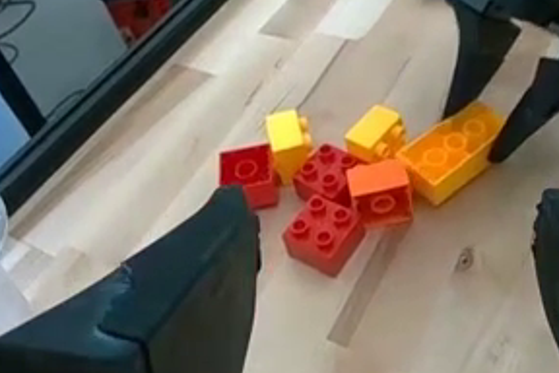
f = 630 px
Input: open gripper how much for the small yellow block at x=377, y=135?
[A] 2.2 cm
[B] 5.4 cm
[C] 3.5 cm
Output: C
